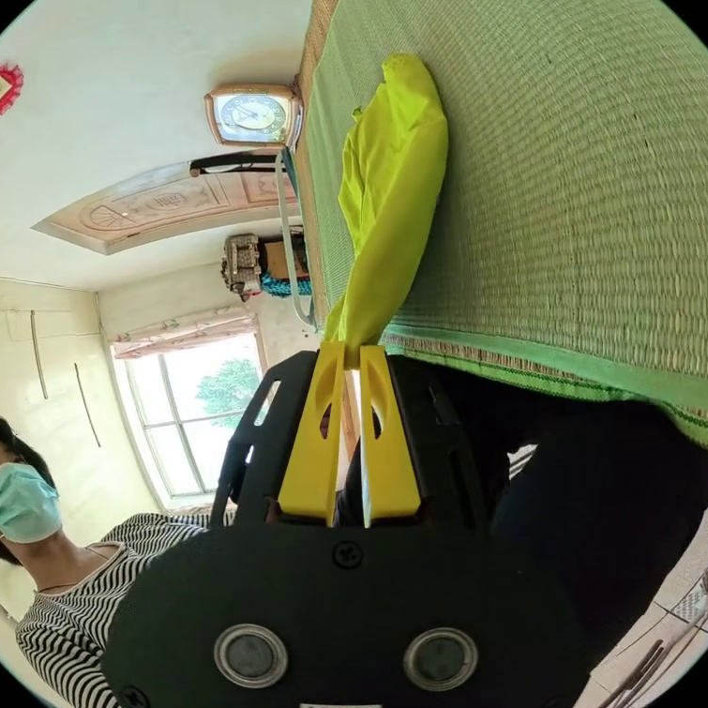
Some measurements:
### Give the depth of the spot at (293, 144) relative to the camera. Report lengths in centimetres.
107.5

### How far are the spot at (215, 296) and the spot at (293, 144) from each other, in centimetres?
286.6

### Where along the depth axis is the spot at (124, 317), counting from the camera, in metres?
3.042

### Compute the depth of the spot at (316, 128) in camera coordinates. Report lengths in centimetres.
68.1

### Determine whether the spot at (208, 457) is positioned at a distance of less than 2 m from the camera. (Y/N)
N

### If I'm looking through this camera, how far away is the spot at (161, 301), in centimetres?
316.7

